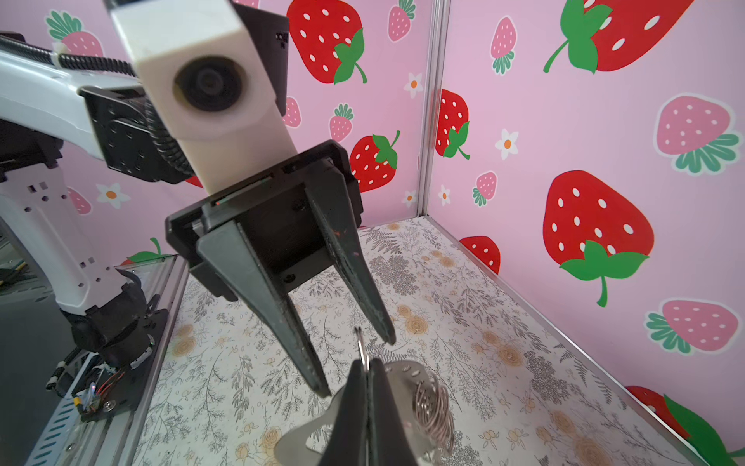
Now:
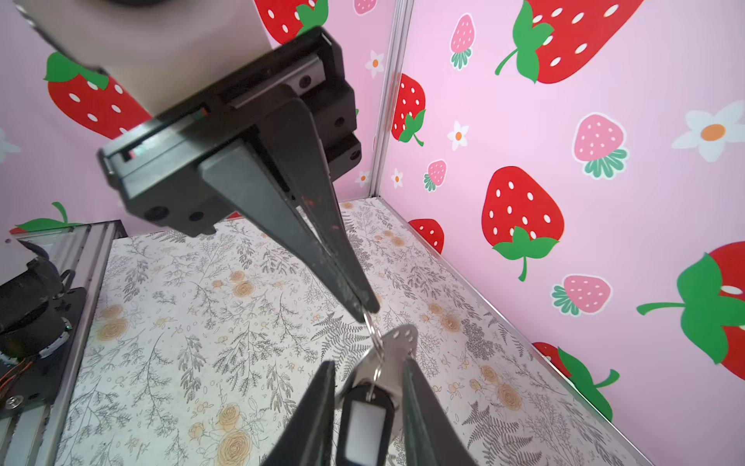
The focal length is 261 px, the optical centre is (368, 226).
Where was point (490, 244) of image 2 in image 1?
[557, 263]
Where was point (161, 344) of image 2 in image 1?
[220, 362]
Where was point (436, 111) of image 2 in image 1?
[480, 121]
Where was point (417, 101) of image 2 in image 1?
[459, 114]
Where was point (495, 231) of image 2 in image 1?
[561, 246]
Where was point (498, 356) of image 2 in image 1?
[574, 400]
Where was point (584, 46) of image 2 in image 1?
[656, 19]
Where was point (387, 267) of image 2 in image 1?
[435, 290]
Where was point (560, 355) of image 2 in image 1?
[669, 405]
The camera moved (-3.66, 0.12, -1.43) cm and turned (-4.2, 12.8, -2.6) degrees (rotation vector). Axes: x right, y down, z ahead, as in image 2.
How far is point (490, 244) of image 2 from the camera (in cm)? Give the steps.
Match in image 1: (557, 263)
Lens distortion: small
Corrected for the turn = (557, 263) rotated by (4.2, -12.8, 2.6) degrees = (477, 247)
Parallax in x = 477 − 490 = -13 px
Pixels from centre = 477 − 368 = 109 px
Depth = (focal length × move right − pixels from centre × move ahead) ÷ parallax = (261 × (-3.66) − 109 × (-1.43)) ÷ (-13) = (-955.26 − (-155.87)) ÷ (-13) = -799.39 ÷ (-13) = 61.5 cm
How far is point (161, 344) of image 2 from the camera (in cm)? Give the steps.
Match in image 1: (220, 362)
Lens distortion: small, but non-square pixels can throw off triangulation
Estimated depth ≈ 42.8 cm
